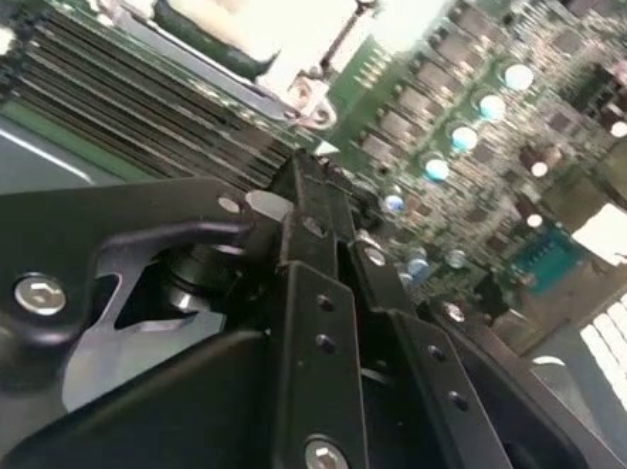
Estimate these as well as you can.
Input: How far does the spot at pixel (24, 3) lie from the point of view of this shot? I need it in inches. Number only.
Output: 6.8
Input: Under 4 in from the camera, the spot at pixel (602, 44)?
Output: no
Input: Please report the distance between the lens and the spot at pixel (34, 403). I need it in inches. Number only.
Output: 2.6
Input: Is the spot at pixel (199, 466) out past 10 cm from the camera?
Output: no
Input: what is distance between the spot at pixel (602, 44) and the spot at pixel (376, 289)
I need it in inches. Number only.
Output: 5.4
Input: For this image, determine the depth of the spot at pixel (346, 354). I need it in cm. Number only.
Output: 8.3
